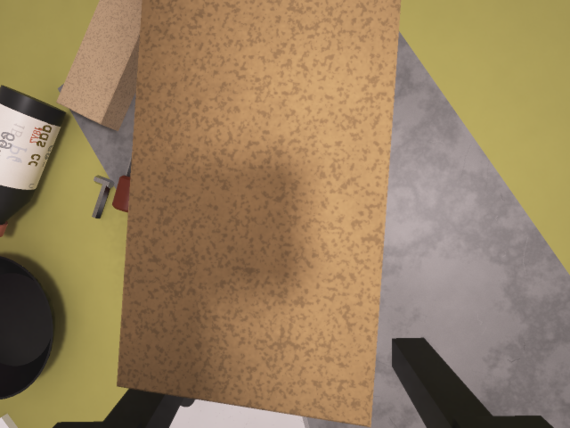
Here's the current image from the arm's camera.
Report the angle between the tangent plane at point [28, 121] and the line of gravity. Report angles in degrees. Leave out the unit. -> 39
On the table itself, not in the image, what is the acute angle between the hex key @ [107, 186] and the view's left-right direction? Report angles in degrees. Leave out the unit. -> 70
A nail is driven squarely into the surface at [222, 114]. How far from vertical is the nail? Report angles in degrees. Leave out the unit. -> 0
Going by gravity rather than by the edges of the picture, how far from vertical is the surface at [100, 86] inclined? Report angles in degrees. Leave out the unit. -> 90
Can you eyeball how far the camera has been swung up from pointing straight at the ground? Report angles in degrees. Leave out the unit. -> 8
